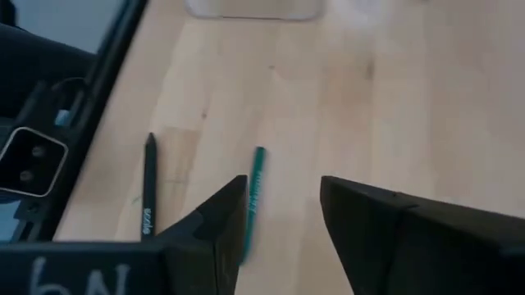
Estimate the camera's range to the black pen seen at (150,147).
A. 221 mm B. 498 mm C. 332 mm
A.

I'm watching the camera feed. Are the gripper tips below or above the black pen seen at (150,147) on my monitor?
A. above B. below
B.

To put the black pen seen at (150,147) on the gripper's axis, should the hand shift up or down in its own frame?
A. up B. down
B.

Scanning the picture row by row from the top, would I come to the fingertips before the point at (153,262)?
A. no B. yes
B.

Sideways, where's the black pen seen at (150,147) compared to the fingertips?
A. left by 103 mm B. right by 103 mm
A.

